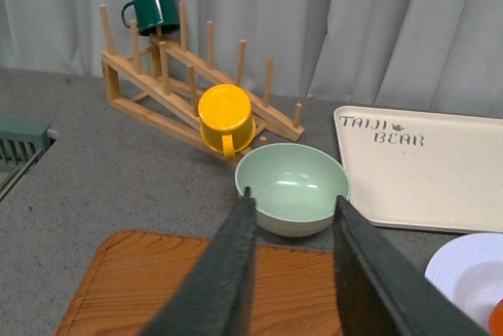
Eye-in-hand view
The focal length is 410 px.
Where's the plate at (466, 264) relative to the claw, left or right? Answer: Right, that's it.
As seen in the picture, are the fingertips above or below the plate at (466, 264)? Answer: The fingertips appear above the plate at (466, 264) in the picture.
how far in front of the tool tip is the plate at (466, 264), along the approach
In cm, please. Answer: 22.8cm.
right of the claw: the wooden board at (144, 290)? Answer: no
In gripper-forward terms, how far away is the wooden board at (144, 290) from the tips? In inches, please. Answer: I'd say 7.6in.
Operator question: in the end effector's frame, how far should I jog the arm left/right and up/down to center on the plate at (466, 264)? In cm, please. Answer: Shift 22.2cm to the right and 27.5cm down.
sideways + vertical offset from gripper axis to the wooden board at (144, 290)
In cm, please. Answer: Go 11.6cm to the left and 27.3cm down.
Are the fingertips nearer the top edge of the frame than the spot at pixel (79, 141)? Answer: No.
